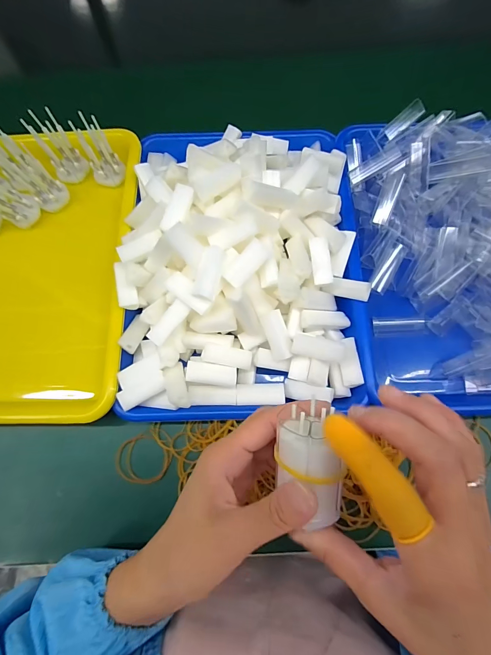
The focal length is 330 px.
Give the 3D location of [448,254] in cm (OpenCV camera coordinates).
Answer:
(20.9, -7.5, 33.6)

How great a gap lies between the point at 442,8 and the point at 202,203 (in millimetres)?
2221

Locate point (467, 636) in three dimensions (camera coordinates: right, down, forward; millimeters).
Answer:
(106, 147, 155)

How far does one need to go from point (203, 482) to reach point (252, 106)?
2.066 m

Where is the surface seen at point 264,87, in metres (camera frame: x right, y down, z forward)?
(0.103, -1.270, 1.722)

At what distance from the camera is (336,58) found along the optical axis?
1.609 meters

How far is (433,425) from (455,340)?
199 mm

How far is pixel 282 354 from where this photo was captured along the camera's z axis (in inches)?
11.68

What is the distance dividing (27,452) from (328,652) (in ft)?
1.063

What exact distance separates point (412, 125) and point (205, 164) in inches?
9.76

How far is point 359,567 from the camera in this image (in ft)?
0.588

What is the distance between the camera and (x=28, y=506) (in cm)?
34.3

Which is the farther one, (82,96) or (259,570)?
(82,96)

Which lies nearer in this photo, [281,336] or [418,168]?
[281,336]

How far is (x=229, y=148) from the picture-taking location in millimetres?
328

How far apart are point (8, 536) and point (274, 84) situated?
2060 millimetres

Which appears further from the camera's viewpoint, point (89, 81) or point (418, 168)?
point (89, 81)

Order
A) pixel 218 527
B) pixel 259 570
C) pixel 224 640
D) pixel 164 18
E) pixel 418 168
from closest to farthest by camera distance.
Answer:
pixel 218 527 < pixel 224 640 < pixel 259 570 < pixel 418 168 < pixel 164 18

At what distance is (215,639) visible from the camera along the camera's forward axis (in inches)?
8.40

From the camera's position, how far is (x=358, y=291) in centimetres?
31.1

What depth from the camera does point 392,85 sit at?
153.4 centimetres

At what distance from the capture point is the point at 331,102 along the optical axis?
1715mm

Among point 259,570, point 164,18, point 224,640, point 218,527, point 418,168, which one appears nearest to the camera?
point 218,527
